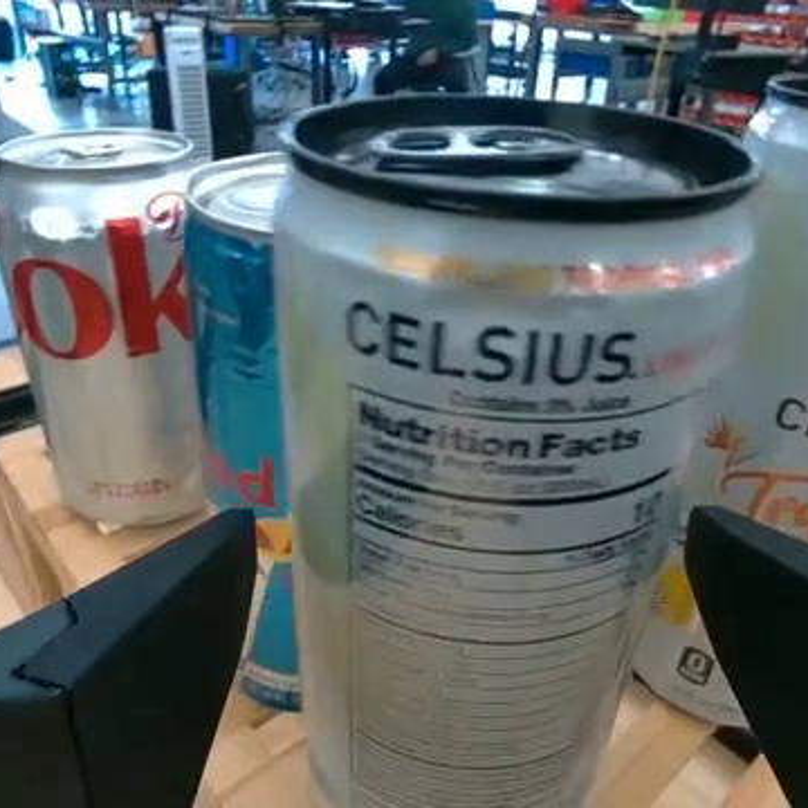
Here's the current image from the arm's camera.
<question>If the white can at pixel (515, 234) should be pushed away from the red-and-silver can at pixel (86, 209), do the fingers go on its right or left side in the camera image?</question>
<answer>left</answer>
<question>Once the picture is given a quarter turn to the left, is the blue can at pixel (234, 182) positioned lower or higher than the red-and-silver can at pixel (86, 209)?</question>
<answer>higher</answer>
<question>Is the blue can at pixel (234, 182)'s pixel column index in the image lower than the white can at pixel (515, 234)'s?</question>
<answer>yes</answer>
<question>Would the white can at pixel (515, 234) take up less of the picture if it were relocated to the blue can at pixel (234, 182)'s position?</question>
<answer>yes</answer>
